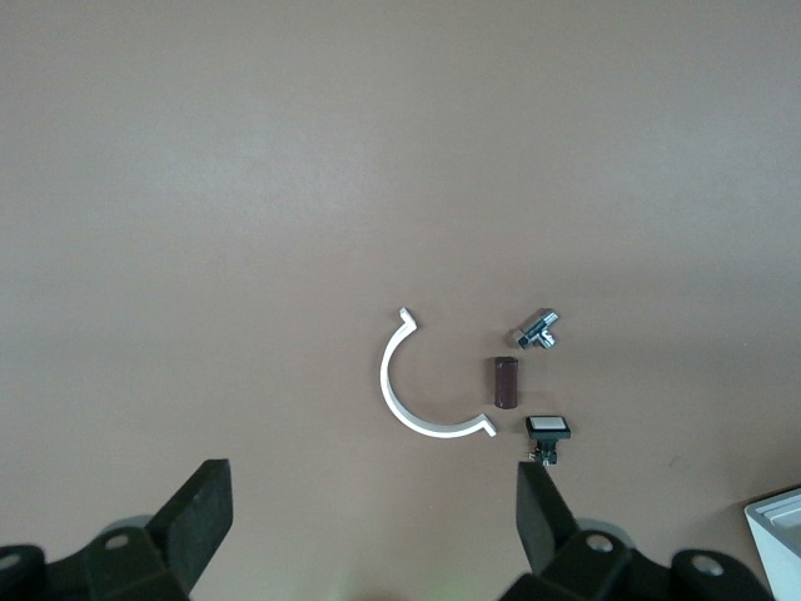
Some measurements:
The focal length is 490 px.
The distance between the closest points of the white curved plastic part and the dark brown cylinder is 21mm.
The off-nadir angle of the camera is 10°.
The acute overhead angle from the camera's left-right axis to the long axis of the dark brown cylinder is 88°.
